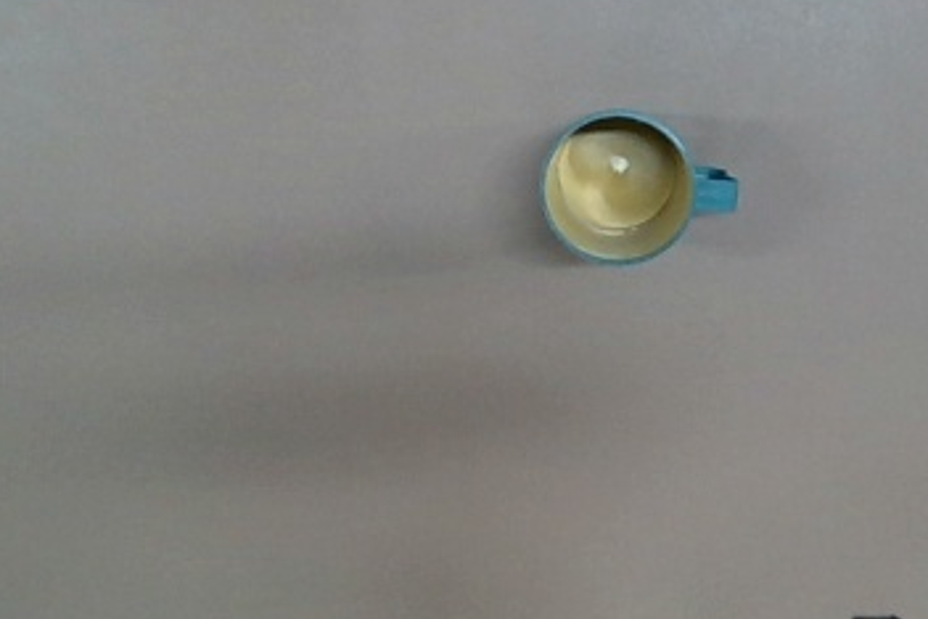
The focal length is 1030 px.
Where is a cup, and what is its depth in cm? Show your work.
Pixel: (625, 189)
Edge pixels: (559, 142), (681, 236)
Size in pixels = sqrt((681 - 559)^2 + (236 - 142)^2) = 154 px
Physical size: about 9.7 cm
Depth = focal length * physical size / size in pixels = 1030 * 9.7 / 154 = 64.9 cm
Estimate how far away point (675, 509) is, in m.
0.68
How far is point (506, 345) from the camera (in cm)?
65.6
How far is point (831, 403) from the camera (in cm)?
65.9
